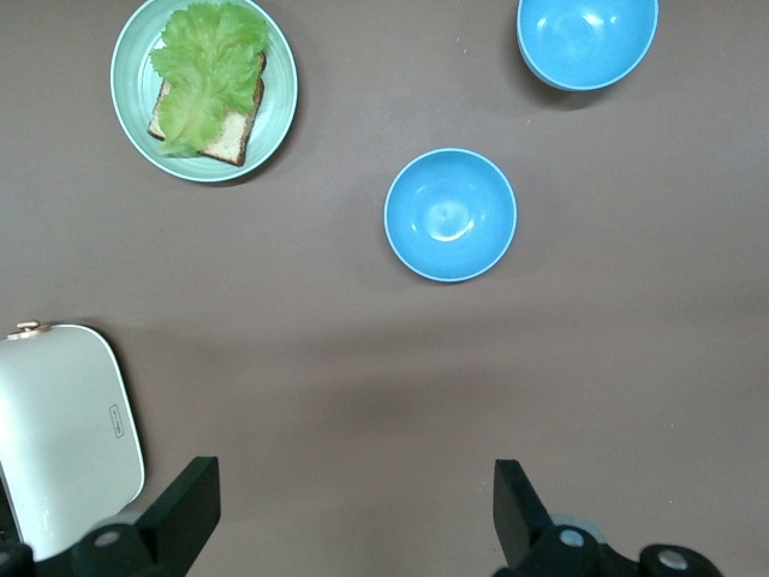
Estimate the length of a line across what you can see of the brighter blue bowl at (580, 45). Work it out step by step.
Actual span ≈ 12.4 cm
Edges: (519, 45), (649, 45)
Apparent span = 649 − 519 = 130 px
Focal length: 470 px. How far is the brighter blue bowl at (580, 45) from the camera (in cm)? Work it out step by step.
Distance = focal length × actual span ÷ apparent span = 470 × 12.4 ÷ 130 = 44.8 cm
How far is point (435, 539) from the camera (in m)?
0.578
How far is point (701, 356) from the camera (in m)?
0.538
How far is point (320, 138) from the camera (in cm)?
51.6
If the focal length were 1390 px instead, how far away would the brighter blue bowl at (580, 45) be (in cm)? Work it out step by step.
Distance = focal length × actual span ÷ apparent span = 1390 × 12.4 ÷ 130 = 132.6 cm
